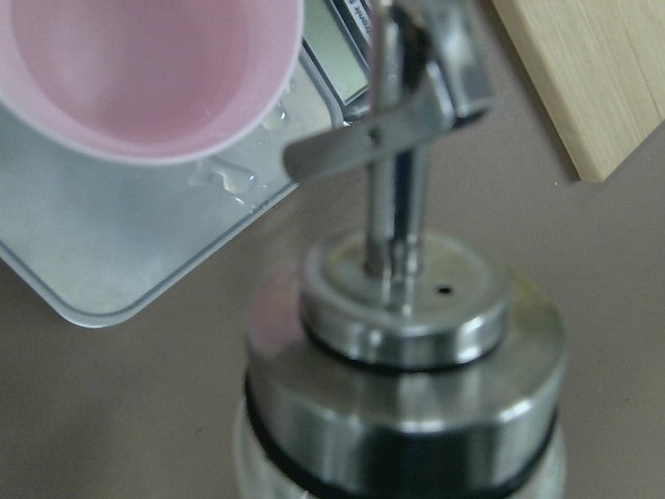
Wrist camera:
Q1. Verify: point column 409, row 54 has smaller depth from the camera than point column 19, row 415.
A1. yes

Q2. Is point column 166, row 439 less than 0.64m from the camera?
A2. yes

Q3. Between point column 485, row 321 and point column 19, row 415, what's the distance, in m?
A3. 0.232

